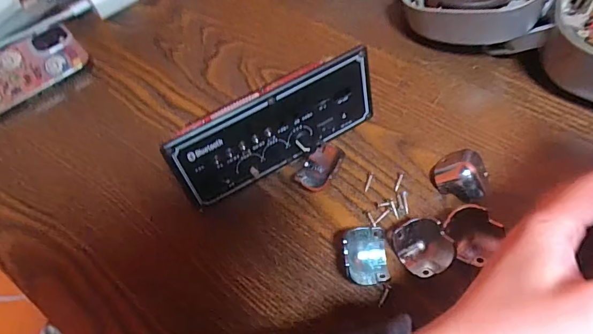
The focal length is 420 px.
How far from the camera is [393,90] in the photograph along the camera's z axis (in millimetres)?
342

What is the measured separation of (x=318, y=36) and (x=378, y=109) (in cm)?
9.5

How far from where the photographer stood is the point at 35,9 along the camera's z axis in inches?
15.05

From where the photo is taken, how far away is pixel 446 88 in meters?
0.340

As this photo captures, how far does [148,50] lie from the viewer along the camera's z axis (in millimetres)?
371

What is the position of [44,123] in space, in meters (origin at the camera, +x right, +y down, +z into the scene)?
(-0.199, -0.034, 0.330)

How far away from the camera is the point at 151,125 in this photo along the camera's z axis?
333 mm

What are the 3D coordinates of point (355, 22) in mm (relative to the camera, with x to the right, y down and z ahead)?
(53, -130, 378)

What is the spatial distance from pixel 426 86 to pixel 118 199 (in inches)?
10.00

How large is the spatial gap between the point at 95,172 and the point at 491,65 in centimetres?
32.4

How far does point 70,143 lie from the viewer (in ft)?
1.054

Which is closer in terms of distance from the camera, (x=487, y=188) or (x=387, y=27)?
(x=487, y=188)

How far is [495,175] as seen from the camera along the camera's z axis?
298 mm

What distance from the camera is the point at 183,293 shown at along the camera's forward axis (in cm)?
26.5

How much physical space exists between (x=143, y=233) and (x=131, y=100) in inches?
4.72

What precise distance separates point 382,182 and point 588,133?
0.160 meters

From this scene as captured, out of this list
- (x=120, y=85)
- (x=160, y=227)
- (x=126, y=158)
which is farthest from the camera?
(x=120, y=85)

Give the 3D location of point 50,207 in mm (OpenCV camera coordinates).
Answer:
(-173, 29, 293)

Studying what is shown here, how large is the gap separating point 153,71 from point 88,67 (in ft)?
0.183

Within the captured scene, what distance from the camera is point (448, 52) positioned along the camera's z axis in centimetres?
35.9

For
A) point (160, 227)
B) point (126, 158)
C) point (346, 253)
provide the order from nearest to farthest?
point (346, 253)
point (160, 227)
point (126, 158)

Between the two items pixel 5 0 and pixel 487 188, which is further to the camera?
pixel 5 0
